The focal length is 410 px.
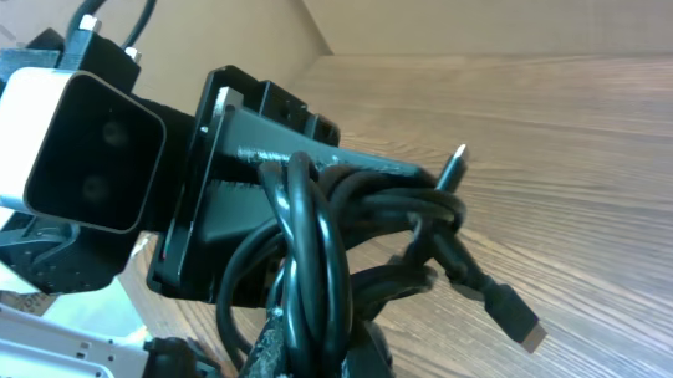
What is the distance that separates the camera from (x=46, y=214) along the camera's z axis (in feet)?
0.357

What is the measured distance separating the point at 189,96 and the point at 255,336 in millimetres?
631

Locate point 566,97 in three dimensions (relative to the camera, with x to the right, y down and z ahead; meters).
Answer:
(0.357, -0.142, 0.625)

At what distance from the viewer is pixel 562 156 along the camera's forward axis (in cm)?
56.1

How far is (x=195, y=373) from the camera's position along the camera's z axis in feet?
1.627

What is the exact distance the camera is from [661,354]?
0.374m

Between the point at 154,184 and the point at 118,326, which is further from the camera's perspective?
the point at 118,326

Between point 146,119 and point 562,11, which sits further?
point 562,11

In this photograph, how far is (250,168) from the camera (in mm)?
153

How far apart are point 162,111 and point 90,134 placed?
0.132 ft

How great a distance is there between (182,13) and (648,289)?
0.990 meters

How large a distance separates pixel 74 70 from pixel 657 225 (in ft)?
1.799

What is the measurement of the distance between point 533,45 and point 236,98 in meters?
0.702

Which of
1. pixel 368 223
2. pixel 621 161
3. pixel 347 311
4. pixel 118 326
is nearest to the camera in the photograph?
pixel 347 311

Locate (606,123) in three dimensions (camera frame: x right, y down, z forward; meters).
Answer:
(0.375, -0.091, 0.561)

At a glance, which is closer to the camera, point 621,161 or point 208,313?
point 621,161

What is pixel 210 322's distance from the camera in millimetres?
694

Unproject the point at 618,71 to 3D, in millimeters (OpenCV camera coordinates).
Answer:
(428, -178, 610)

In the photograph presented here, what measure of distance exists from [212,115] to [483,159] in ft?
1.763

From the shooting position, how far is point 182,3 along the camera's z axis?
3.010ft

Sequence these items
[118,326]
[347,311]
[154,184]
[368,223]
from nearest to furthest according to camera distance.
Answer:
1. [347,311]
2. [368,223]
3. [154,184]
4. [118,326]

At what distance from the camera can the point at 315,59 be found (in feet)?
3.898

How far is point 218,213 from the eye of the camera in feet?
0.498
